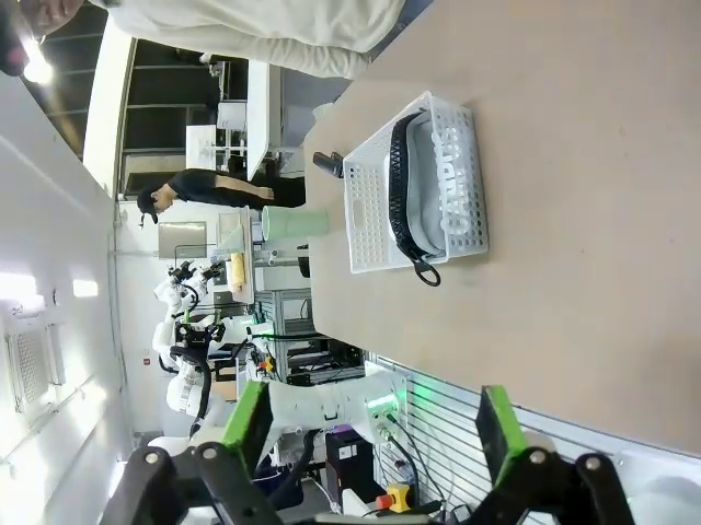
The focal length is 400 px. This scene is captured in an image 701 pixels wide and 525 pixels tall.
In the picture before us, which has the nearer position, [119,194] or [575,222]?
[575,222]

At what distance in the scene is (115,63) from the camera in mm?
3739

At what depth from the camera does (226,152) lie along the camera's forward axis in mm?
3439

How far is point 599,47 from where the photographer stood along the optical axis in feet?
0.94

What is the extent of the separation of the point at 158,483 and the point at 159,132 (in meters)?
4.90

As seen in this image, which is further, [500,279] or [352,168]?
[352,168]

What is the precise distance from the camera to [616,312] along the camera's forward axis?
1.108 ft

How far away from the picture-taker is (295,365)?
7.120 ft

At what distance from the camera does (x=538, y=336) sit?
461 millimetres

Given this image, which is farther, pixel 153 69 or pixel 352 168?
pixel 153 69

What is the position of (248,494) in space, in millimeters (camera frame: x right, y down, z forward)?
(-23, 52, 83)

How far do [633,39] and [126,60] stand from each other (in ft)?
16.77

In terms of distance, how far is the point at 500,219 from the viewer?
49.9 cm

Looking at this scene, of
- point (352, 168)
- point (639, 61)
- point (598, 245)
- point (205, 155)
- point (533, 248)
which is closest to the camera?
point (639, 61)

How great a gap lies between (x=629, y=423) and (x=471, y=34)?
0.53 m

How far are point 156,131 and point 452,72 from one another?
452.4 cm

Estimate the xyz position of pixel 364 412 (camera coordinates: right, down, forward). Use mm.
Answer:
(44, 309, 857)

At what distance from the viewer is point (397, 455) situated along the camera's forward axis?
0.89 meters

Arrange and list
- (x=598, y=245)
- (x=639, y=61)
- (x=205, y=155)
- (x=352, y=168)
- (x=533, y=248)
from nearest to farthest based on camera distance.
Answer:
1. (x=639, y=61)
2. (x=598, y=245)
3. (x=533, y=248)
4. (x=352, y=168)
5. (x=205, y=155)

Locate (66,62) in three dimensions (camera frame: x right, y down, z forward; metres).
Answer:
(-3.337, -2.547, 3.460)

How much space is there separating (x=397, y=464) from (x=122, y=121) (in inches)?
185.50

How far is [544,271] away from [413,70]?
1.426 ft

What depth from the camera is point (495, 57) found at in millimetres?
439
